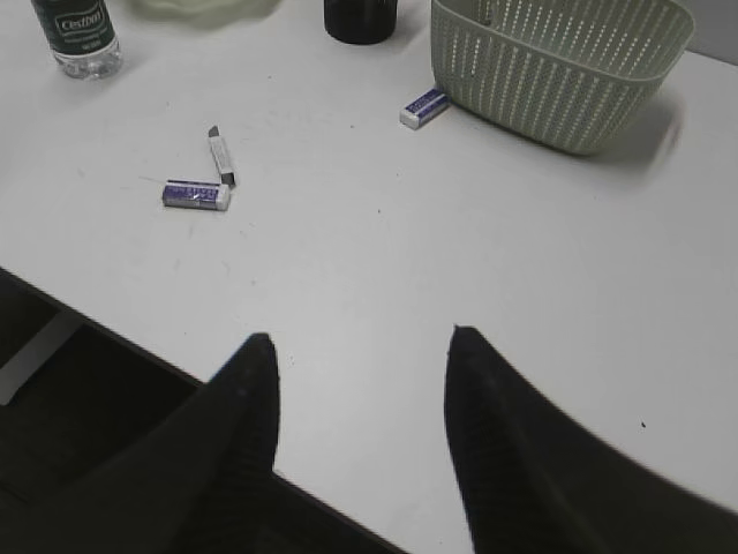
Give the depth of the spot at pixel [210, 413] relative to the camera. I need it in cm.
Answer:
8.5 centimetres
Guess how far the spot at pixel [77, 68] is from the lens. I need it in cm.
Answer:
52.2 centimetres
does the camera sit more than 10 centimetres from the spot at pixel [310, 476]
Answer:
yep
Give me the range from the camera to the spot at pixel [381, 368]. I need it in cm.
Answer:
36.8 centimetres
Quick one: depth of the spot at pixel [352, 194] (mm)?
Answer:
462 millimetres
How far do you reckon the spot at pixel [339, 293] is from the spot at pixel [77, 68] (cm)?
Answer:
33.8 centimetres
